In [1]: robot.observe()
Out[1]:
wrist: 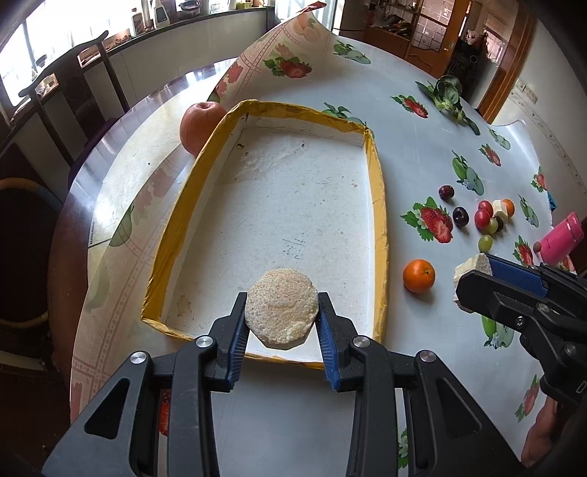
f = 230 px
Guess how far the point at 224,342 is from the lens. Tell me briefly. Somewhere near 3.2 inches.
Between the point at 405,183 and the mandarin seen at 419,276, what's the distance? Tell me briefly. About 6.0 inches.
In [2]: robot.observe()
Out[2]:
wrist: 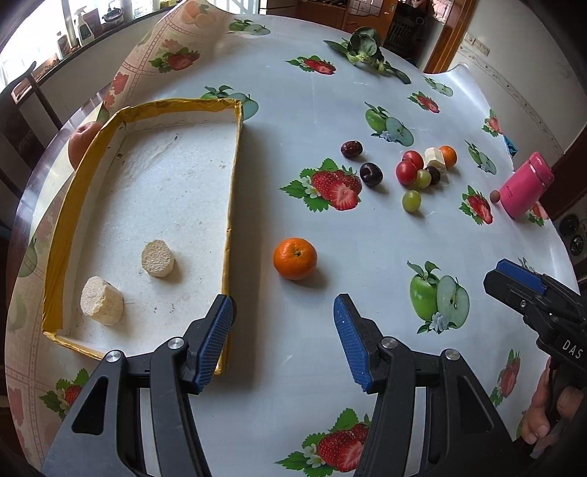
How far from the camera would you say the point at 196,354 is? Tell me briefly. 2.8 inches, roughly.
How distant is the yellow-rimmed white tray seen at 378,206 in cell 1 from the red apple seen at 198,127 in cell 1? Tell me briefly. Close to 8.8 inches.
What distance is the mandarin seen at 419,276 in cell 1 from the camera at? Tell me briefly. About 7.4 inches.
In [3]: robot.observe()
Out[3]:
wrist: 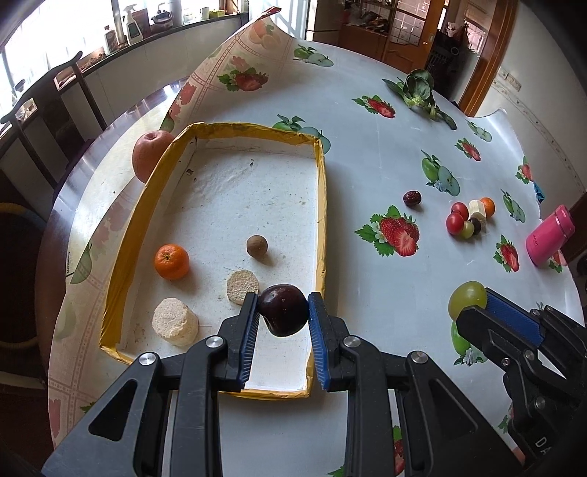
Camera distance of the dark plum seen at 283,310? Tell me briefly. Looks like 4.3 inches.
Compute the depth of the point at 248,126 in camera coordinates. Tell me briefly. Estimated at 10.8 inches.
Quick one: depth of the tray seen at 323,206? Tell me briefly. Somewhere near 8.7 inches.
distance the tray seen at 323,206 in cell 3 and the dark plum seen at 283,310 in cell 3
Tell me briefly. Best guess: 5.4 inches.
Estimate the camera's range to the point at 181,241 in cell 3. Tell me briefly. It's roughly 9.2 inches from the lens.
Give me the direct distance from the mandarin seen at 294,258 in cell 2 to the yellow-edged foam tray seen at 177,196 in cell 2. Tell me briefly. Straight line: 5.6 inches.
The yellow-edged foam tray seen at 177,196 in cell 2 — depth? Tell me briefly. Roughly 8.6 inches from the viewpoint.
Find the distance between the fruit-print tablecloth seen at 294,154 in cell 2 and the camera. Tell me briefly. The camera is 10.2 inches from the fruit-print tablecloth seen at 294,154 in cell 2.
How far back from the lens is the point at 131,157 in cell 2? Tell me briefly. That's 9.2 inches.
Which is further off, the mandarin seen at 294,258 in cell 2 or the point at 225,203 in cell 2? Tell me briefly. The point at 225,203 in cell 2 is farther.
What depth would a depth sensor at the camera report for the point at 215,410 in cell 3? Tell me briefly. 2.0 inches from the camera.
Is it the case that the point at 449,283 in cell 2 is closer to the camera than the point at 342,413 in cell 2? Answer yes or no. no
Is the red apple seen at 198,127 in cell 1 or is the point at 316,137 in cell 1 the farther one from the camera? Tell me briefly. Farther: the point at 316,137 in cell 1
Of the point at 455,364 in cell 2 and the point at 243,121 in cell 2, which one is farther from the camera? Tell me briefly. My answer is the point at 243,121 in cell 2.
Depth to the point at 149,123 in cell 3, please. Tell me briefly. The point at 149,123 in cell 3 sits about 16.0 inches away.
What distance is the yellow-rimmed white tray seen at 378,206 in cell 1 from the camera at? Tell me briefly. I'd say 8.6 inches.
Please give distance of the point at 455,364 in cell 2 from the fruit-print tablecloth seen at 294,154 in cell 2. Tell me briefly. Just about 10.1 inches.
